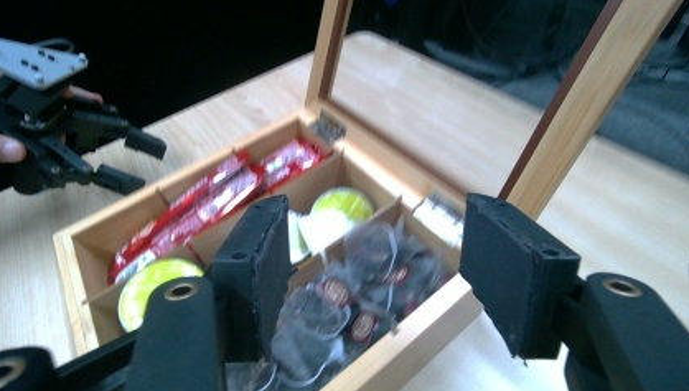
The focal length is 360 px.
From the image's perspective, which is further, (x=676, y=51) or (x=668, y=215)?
(x=676, y=51)

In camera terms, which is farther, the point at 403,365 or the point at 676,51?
the point at 676,51

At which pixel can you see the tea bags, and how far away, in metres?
(360,286), 0.228 metres

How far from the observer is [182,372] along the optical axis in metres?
0.05

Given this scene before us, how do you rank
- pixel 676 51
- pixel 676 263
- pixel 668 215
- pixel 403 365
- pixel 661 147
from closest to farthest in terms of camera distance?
1. pixel 403 365
2. pixel 676 263
3. pixel 668 215
4. pixel 661 147
5. pixel 676 51

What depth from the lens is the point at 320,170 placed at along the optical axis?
0.962 ft

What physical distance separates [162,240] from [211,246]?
0.05 m

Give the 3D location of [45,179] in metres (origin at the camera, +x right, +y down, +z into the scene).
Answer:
(-0.263, -0.015, 0.313)

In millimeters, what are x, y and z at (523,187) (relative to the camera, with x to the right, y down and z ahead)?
(102, -5, 203)

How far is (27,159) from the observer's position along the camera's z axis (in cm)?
30.9

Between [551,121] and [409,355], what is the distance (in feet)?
0.49

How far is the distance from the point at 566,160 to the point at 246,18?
1.40 m

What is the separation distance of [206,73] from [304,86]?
3.423 ft

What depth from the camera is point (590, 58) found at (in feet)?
0.54

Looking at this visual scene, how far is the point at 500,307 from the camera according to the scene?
8.1 cm

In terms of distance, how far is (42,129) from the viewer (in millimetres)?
314

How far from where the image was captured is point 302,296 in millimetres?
221

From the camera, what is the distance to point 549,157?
18.9 centimetres
